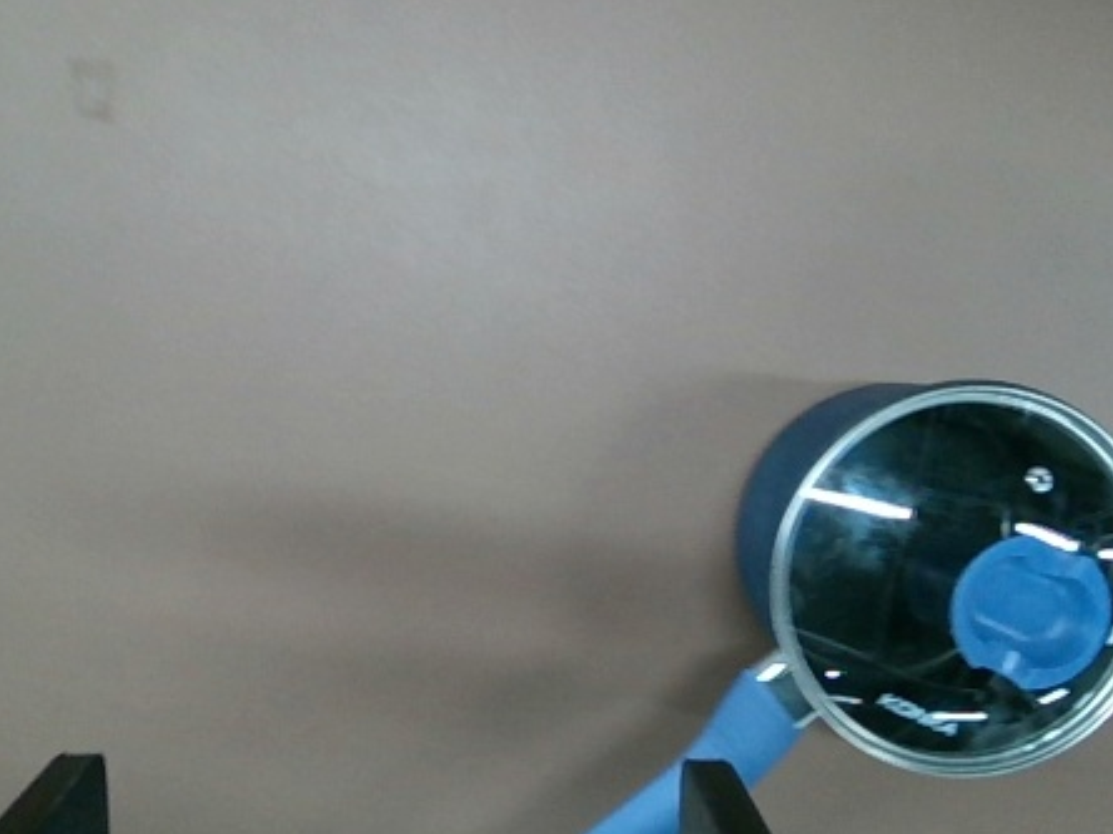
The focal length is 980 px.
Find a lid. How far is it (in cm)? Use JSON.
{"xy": [971, 572], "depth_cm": 36.2}
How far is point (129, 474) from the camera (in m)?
0.49
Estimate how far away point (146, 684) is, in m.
0.50
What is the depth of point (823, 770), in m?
0.51
